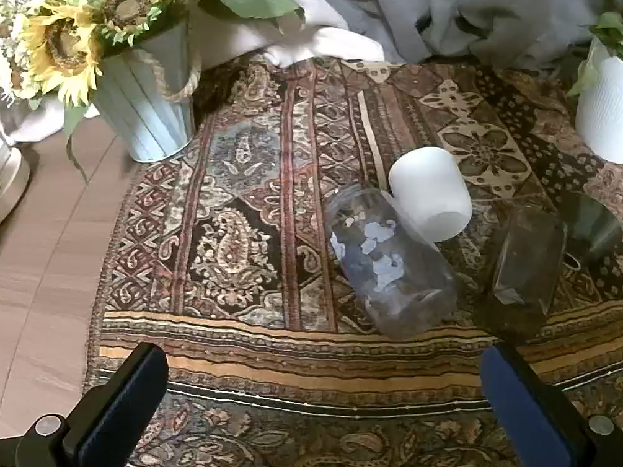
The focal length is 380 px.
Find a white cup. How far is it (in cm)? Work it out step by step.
Pixel: (429, 192)
Edges: (412, 150), (449, 238)
Span in pixels = √((449 - 412)² + (238 - 150)²) = 95 px
Physical span ≈ 8.4 cm
Distance from the camera = focal length × physical span / span in pixels = 380 × 8.4 / 95 = 33.6 cm
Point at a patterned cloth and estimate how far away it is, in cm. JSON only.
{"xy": [316, 466], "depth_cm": 23.3}
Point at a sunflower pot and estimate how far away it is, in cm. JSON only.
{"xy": [144, 85], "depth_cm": 34.5}
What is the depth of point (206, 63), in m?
0.473
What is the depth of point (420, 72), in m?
0.493
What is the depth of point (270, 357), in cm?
28.6
